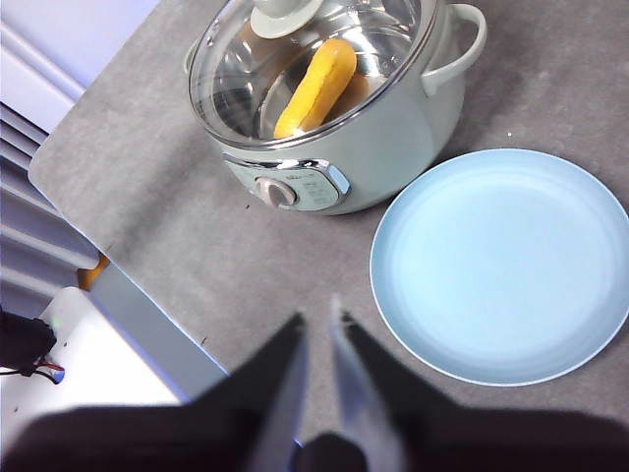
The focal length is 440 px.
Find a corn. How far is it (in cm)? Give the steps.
Position in the image: (316, 88)
Edges: (300, 83), (335, 103)
Size in the image = √((335 - 300)² + (103 - 83)²) = 40 px
Real size ≈ 4.0 cm
Depth = focal length × real size / size in the image = 440 × 4.0 / 40 = 44.0 cm
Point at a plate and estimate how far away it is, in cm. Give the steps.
Position in the image: (501, 265)
Edges: (499, 148), (499, 385)
Size in the image = 385 - 148 = 237 px
Real size ≈ 19.9 cm
Depth = focal length × real size / size in the image = 440 × 19.9 / 237 = 36.9 cm
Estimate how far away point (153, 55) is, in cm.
74.6
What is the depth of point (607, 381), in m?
0.311
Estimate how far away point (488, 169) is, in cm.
39.7
